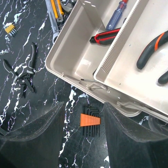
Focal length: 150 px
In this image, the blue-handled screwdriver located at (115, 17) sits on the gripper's right.
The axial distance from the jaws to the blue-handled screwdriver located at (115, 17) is 11.7 in.
